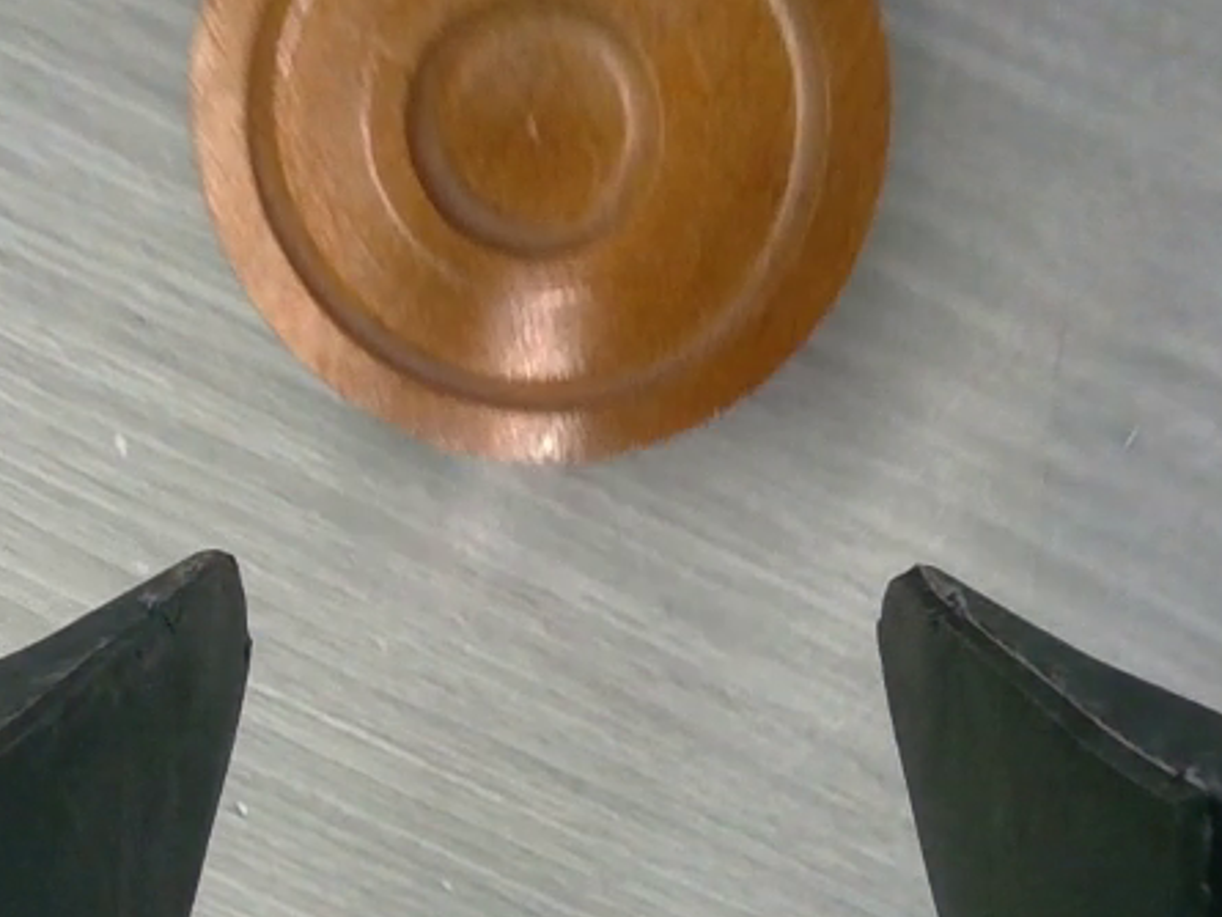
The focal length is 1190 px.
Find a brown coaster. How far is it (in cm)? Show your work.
Pixel: (545, 59)
Opposite edges: (193, 115), (888, 115)
Span in pixels = 888 - 193 = 695 px
True span: about 10.8 cm
Depth = focal length * true span / span in pixels = 1190 * 10.8 / 695 = 18.5 cm
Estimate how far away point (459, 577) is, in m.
0.220
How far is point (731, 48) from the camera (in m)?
0.177
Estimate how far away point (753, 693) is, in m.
0.221
